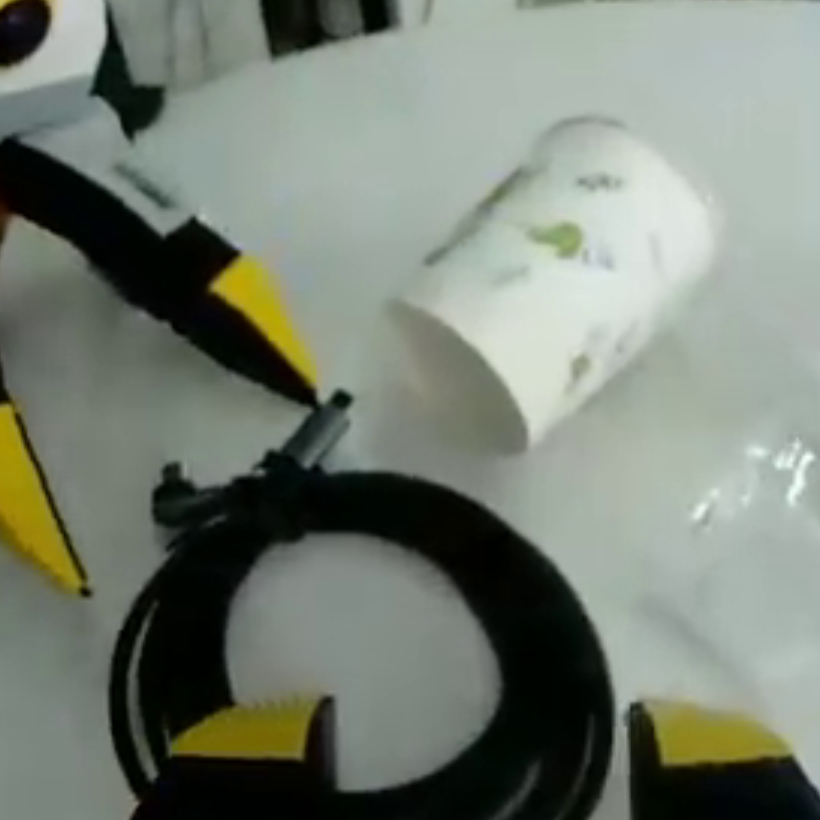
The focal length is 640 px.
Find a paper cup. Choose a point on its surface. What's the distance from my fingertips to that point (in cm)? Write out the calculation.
Where the fingertips would meet: pixel (528, 686), depth ≈ 12.8 cm
Paper cup: pixel (577, 257), depth ≈ 14.8 cm
Forward = object depth - fingertip depth = 14.8 - 12.8 = 2.0 cm
Right of the fingertips ≈ 1.3 cm
Down from the fingertips ≈ -9.5 cm
Total distance = sqrt(forward^2 + right^2 + down^2) = sqrt(2.0^2 + 1.3^2 + (-9.5)^2) = 9.8 cm
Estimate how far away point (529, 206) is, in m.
0.153
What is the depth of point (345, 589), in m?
0.154
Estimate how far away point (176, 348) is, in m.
0.216
